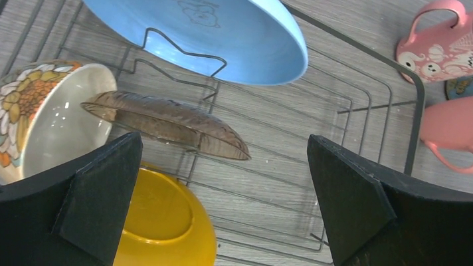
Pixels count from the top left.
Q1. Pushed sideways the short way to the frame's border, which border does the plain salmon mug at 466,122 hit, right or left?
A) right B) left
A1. A

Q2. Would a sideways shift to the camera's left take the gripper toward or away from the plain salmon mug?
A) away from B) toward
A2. A

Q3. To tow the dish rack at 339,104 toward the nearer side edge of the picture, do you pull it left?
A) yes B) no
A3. B

